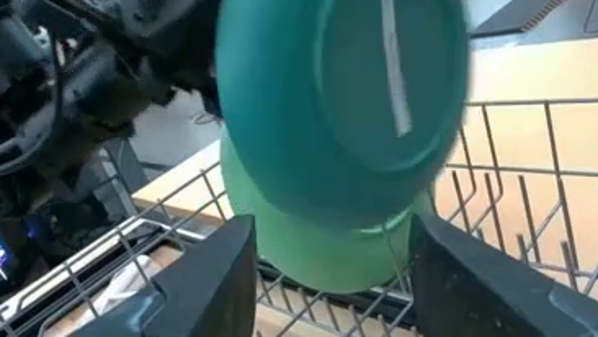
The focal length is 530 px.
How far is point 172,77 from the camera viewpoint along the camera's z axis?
34.8 centimetres

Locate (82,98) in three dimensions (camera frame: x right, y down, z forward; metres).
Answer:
(-0.144, -0.046, 0.346)

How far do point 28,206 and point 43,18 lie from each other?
17.9 centimetres

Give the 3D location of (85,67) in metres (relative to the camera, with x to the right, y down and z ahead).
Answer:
(-0.140, -0.066, 0.340)

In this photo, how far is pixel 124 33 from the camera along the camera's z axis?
1.039 ft

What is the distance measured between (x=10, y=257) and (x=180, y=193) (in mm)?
2446

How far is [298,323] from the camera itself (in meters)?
0.585

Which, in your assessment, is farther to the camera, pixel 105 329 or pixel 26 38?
pixel 26 38

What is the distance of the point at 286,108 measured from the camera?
0.299m

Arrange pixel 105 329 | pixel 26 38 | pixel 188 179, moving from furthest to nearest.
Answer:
pixel 188 179
pixel 26 38
pixel 105 329

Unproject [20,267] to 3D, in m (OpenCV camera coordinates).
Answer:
(-1.620, 0.573, 3.025)

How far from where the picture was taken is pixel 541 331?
2.48 inches

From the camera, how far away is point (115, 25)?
1.036ft

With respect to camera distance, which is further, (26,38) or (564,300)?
(26,38)

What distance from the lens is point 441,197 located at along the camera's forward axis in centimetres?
68.6

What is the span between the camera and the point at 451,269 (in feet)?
0.279

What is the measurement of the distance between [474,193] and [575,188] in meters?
0.111

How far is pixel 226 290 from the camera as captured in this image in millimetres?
80

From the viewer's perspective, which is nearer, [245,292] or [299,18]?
[245,292]

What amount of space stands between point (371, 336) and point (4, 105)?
39.0 centimetres

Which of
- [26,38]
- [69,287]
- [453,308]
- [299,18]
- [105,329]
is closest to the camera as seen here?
[105,329]

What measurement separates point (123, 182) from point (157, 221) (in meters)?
1.942
